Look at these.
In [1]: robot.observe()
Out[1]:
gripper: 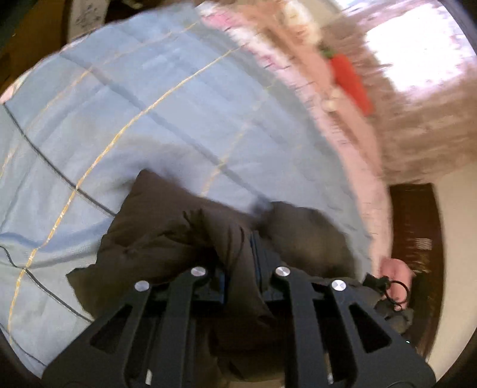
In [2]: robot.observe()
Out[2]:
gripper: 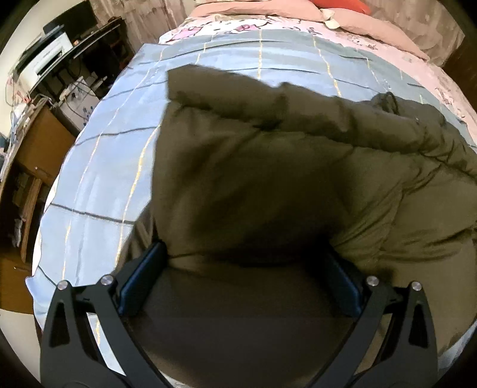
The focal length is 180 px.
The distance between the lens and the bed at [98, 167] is twenty-six centimetres.
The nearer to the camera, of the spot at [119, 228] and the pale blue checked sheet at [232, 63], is the spot at [119, 228].
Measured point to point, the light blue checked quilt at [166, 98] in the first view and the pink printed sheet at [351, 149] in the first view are ninety-one centimetres apart.
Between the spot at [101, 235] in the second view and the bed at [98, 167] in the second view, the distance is thirteen centimetres.
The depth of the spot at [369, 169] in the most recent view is eight centimetres.
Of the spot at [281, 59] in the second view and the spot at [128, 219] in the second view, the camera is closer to the spot at [128, 219] in the second view.
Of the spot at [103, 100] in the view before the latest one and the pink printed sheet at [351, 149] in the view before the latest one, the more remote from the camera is the pink printed sheet at [351, 149] in the view before the latest one.
